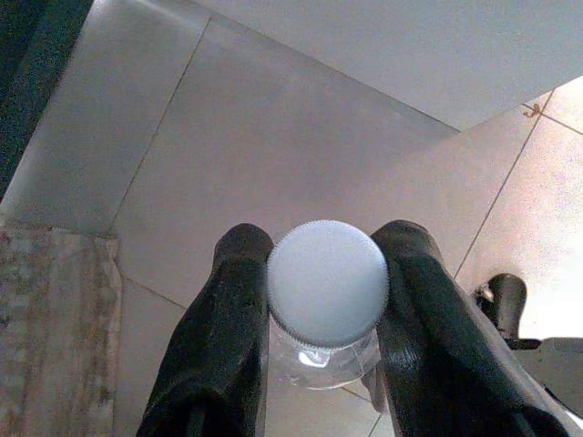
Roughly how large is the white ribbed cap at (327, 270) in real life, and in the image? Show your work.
True size ≈ 2.7 cm
Opposite edges: (327, 220), (327, 347)
Apparent size = 347 - 220 = 127 px
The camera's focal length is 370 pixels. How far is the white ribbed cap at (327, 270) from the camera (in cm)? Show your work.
Depth = focal length × true size / apparent size = 370 × 2.7 / 127 = 7.9 cm
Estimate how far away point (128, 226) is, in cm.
68.8
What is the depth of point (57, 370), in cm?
68.5
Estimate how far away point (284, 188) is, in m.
0.663
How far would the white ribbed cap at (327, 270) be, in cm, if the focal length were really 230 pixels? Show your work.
Depth = focal length × true size / apparent size = 230 × 2.7 / 127 = 4.9 cm
